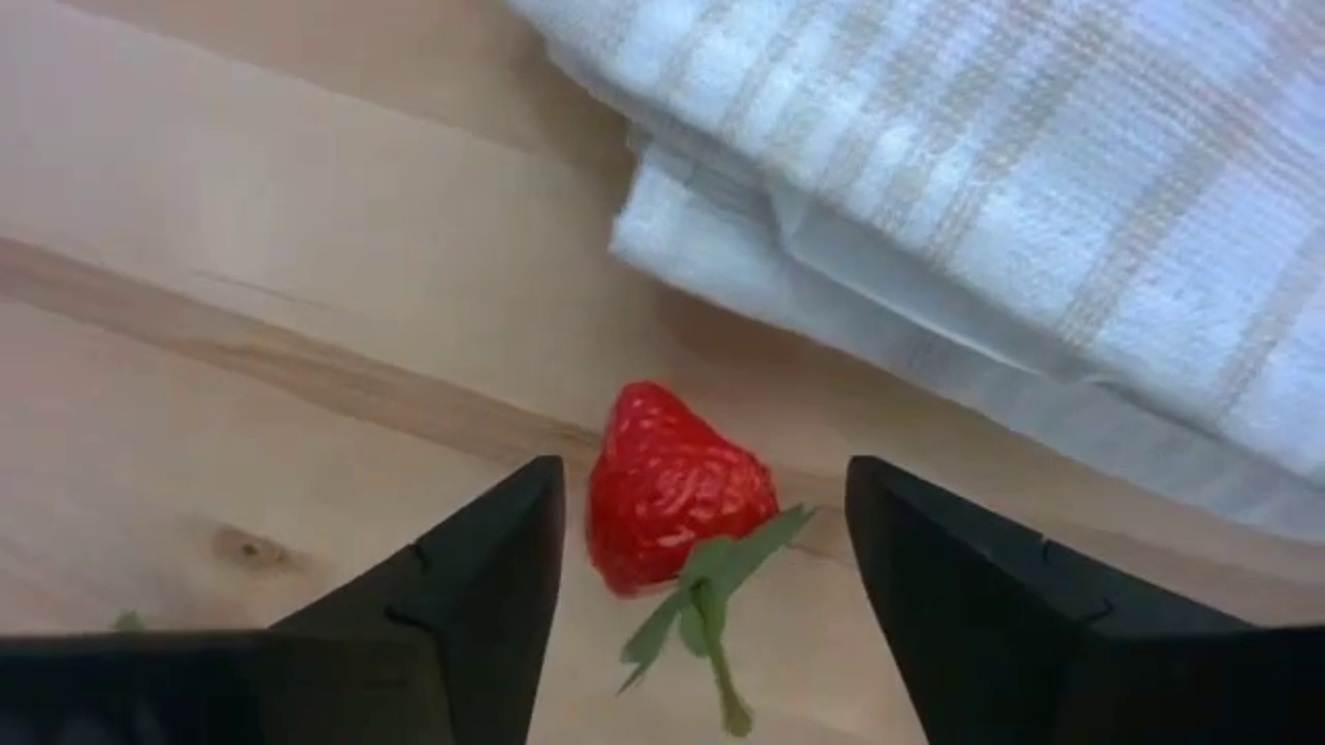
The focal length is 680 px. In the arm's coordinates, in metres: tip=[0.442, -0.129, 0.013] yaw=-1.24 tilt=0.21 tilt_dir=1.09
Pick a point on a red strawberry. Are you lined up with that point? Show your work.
Red strawberry: pixel (678, 485)
Spot straight below the gripper: (723, 484)
Offset right in the image ≈ -0.007 m
Offset up in the image ≈ 0.002 m
Image right, in the arm's axes = (cos(yaw), sin(yaw)) = (cos(-1.24), sin(-1.24)) = (0.325, -0.946)
Image up, in the arm's axes = (-sin(yaw), cos(yaw)) = (0.946, 0.325)
Move = offset right × image right + offset up × image up = -0.007 × (0.325, -0.946) + 0.002 × (0.946, 0.325) = (0.000, 0.007) m
New position = tip + move = (0.442, -0.129) + (0.000, 0.007) = (0.442, -0.122) m
Length of the move = √(0.000² + 0.007²) = 0.007 m
Lined up (within 0.02 m)? 0.007 < 0.02, so yes
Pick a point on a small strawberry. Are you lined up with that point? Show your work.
Small strawberry: pixel (688, 526)
Spot straight below the gripper: (723, 484)
Offset right in the image ≈ -0.004 m
Offset up in the image ≈ -0.004 m
Image right, in the arm's axes = (cos(yaw), sin(yaw)) = (cos(-1.24), sin(-1.24)) = (0.325, -0.946)
Image up, in the arm's axes = (-sin(yaw), cos(yaw)) = (0.946, 0.325)
Move = offset right × image right + offset up × image up = -0.004 × (0.325, -0.946) + (-0.004) × (0.946, 0.325) = (-0.005, 0.002) m
New position = tip + move = (0.442, -0.129) + (-0.005, 0.002) = (0.437, -0.127) m
Length of the move = √((-0.005)² + 0.002²) = 0.005 m
Lined up (within 0.02 m)? 0.005 < 0.02, so yes
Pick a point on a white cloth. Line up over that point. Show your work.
White cloth: pixel (986, 187)
Spot straight below the gripper: (723, 484)
Offset right in the image ≈ 0.034 m
Offset up in the image ≈ 0.046 m
Image right, in the arm's axes = (cos(yaw), sin(yaw)) = (cos(-1.24), sin(-1.24)) = (0.325, -0.946)
Image up, in the arm's axes = (-sin(yaw), cos(yaw)) = (0.946, 0.325)
Move = offset right × image right + offset up × image up = 0.034 × (0.325, -0.946) + 0.046 × (0.946, 0.325) = (0.055, -0.017) m
New position = tip + move = (0.442, -0.129) + (0.055, -0.017) = (0.497, -0.146) m
Length of the move = √(0.055² + (-0.017)²) = 0.058 m
Lined up before moving (within 0.02 m)? 0.058 ≥ 0.02, so no
